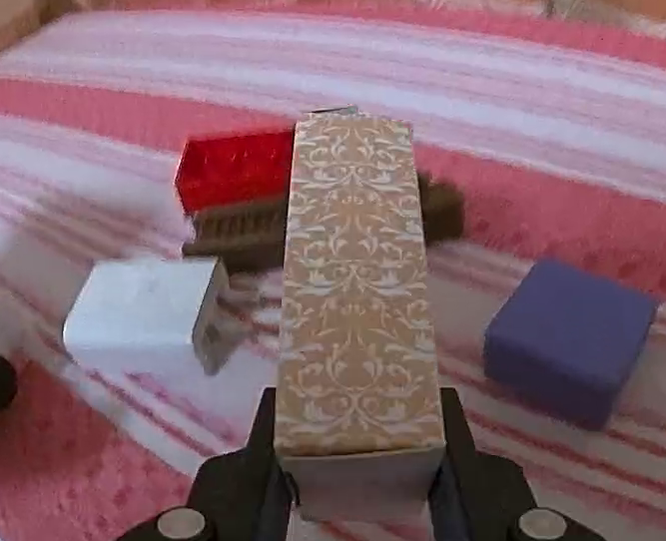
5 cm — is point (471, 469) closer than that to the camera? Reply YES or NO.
NO.
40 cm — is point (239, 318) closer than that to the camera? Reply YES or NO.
YES.
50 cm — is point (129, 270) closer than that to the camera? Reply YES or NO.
YES.
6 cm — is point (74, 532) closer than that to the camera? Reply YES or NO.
NO.
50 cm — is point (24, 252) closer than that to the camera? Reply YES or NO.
YES.
